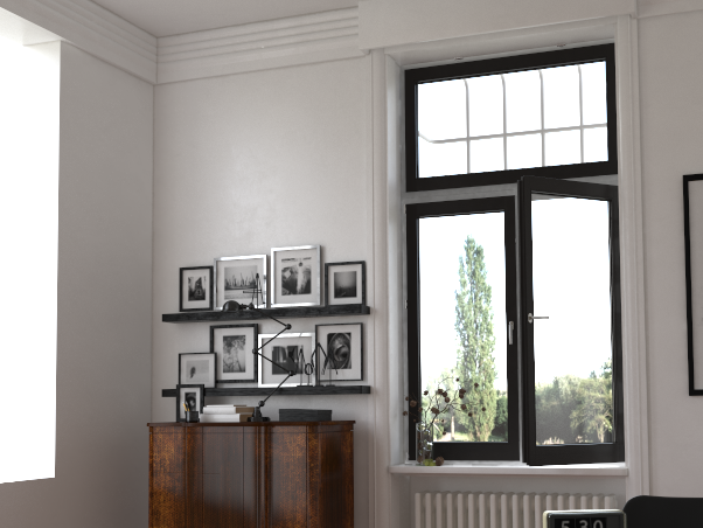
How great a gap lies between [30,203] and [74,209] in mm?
264

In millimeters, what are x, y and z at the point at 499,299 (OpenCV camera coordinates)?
(980, 236, 6821)

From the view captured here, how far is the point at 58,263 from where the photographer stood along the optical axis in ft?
22.0

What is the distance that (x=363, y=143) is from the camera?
705 cm

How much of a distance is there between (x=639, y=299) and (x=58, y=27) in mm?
4013

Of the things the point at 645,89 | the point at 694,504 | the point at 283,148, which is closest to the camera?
the point at 694,504

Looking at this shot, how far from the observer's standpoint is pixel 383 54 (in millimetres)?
7070

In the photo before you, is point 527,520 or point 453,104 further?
point 453,104

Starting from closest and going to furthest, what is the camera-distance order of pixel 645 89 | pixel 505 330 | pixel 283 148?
1. pixel 645 89
2. pixel 505 330
3. pixel 283 148

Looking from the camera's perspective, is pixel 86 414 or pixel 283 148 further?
pixel 283 148

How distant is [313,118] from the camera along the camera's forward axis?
723 centimetres

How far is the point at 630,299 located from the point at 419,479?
1940 millimetres

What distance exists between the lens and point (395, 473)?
6752 millimetres

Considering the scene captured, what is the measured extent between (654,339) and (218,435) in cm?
273

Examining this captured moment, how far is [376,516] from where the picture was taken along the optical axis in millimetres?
6657

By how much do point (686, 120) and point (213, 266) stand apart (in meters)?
3.34

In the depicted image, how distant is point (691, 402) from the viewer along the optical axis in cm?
596

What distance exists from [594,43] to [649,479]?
2824 mm

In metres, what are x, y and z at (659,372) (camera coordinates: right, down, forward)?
(1.84, 0.64, 6.06)

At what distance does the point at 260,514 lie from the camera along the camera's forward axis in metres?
6.27

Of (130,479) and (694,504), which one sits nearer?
(694,504)

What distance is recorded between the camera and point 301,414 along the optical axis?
6.60 metres

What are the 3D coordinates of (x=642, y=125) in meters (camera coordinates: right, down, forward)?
(1.78, -0.85, 6.30)
